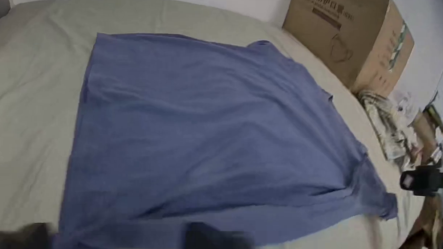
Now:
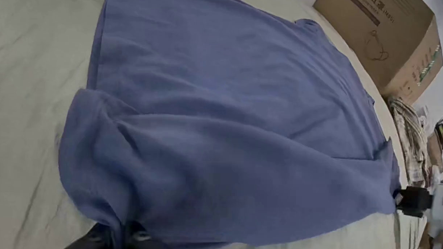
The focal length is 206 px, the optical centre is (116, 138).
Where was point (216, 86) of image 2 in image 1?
[161, 99]
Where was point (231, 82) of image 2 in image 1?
[173, 95]
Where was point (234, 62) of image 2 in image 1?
[178, 83]
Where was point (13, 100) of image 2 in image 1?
[37, 111]
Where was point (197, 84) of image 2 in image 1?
[148, 99]
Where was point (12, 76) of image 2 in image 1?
[36, 99]
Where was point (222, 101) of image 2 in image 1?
[162, 106]
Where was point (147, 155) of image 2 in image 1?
[113, 133]
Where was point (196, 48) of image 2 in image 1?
[151, 77]
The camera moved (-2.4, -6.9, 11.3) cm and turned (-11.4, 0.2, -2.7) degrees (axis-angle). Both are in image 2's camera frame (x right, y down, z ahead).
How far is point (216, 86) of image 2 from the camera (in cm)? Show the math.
Match in image 1: (161, 99)
Lens distortion: too large to triangulate
Depth ≈ 18.5 cm
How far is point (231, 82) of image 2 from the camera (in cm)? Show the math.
Match in image 1: (173, 95)
Lens distortion: too large to triangulate
Depth ≈ 19.1 cm
